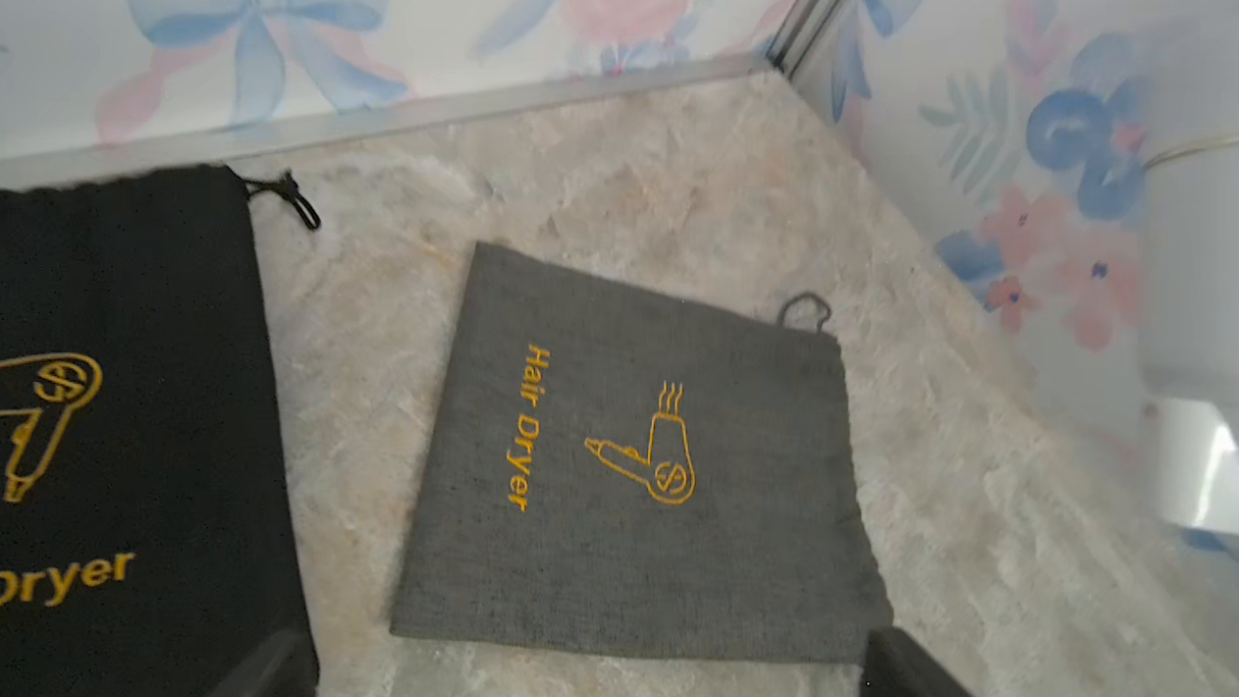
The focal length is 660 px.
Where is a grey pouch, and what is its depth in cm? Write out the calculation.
Location: (638, 490)
Endpoints: (432, 437), (866, 536)
Size in pixels = √((866 - 432)² + (536 - 437)²) = 445 px
Physical size ≈ 24.6 cm
Distance = focal length × physical size / size in pixels = 660 × 24.6 / 445 = 36.5 cm
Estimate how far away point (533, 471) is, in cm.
34.8
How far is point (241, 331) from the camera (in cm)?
32.1
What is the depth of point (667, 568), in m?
0.337
